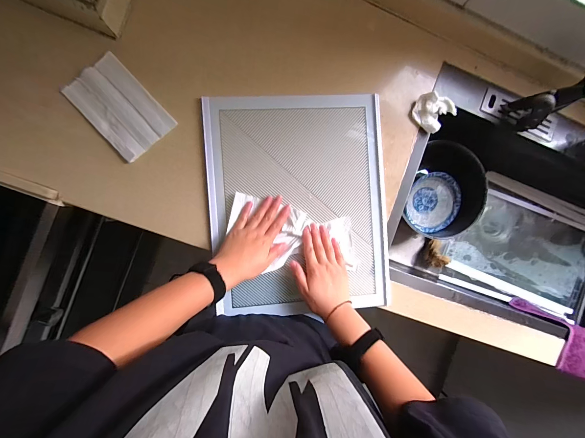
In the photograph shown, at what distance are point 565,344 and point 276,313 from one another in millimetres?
643

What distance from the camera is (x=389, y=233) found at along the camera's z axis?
54.7 cm

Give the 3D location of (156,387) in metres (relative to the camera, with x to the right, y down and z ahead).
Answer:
(-0.119, 0.149, 0.247)

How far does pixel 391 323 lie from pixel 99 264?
1.10 metres

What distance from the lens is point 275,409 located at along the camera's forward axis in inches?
10.11

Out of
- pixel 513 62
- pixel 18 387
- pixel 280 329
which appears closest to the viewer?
pixel 18 387

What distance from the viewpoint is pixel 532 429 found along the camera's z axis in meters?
0.89

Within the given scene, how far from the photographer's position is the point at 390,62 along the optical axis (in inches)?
22.05

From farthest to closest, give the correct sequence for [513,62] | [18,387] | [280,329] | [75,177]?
1. [513,62]
2. [75,177]
3. [280,329]
4. [18,387]

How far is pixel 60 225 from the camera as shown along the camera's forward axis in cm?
50.0

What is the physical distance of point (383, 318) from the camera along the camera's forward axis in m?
1.20

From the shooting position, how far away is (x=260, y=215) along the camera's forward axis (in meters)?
0.50

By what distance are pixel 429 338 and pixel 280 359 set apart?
1086 millimetres

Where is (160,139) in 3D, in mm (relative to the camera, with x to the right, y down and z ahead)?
(-233, -141, 498)

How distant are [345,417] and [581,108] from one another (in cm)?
82.2

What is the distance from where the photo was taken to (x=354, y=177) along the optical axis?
54.2 cm

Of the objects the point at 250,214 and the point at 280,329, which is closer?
the point at 280,329

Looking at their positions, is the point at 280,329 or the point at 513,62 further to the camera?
the point at 513,62

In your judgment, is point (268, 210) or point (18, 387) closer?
point (18, 387)

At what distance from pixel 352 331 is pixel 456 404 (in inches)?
6.06

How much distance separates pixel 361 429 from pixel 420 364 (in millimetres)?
1171

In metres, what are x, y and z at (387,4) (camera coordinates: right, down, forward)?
(0.181, -0.407, 0.528)

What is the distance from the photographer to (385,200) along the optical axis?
54.2cm
